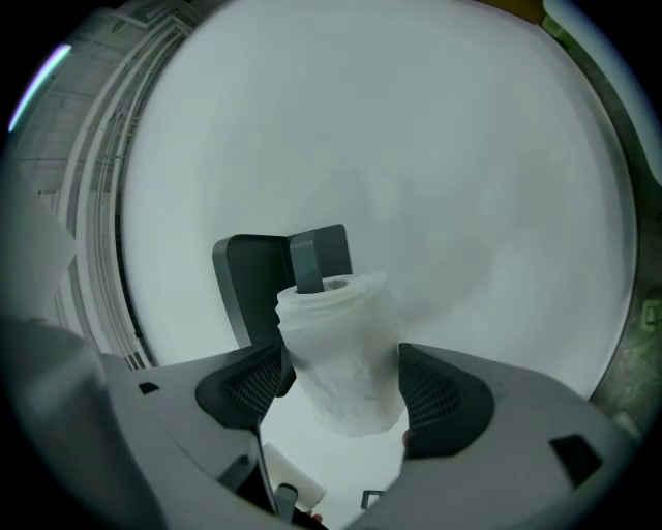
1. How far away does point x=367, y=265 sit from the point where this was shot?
approx. 18.2 cm
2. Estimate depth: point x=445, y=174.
approx. 14.7 cm
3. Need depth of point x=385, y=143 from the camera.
approx. 15.8 cm
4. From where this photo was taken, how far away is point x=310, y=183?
approx. 18.6 cm
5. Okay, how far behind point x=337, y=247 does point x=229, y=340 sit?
approx. 8.1 cm
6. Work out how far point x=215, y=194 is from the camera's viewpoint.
approx. 22.4 cm
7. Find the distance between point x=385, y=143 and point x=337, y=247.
approx. 14.3 cm
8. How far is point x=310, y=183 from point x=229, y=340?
approx. 32.0 cm
